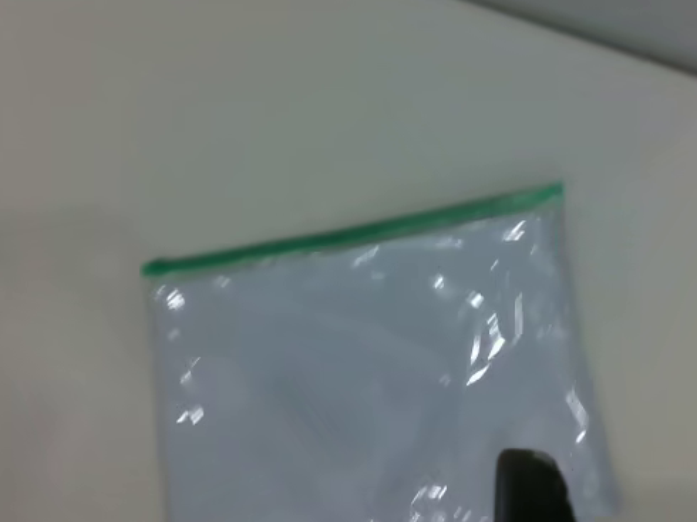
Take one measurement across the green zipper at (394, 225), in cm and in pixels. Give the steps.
Real span ≈ 31.9 cm
Opposite edges: (143, 274), (562, 194)
Apparent span = √((562 − 143)² + (274 − 194)²) = 427 px
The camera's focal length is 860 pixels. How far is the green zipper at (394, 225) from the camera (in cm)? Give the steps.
Depth = focal length × real span / apparent span = 860 × 31.9 / 427 = 64.2 cm
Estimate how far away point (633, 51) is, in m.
0.66
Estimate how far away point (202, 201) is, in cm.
66.9
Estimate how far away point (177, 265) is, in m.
0.66
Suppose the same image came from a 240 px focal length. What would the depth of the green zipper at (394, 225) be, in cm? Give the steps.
Depth = focal length × real span / apparent span = 240 × 31.9 / 427 = 17.9 cm
